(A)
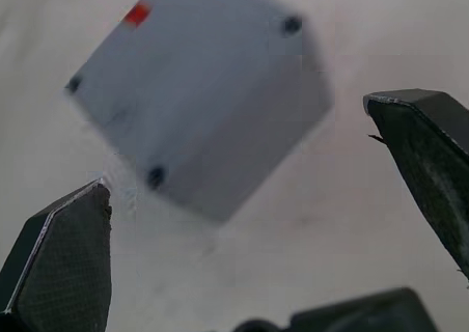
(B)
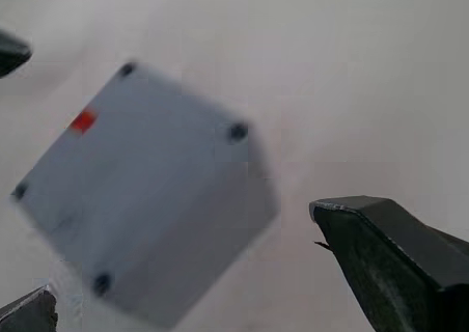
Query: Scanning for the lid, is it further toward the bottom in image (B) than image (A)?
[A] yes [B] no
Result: [A]
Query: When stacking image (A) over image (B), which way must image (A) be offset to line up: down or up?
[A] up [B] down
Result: [B]
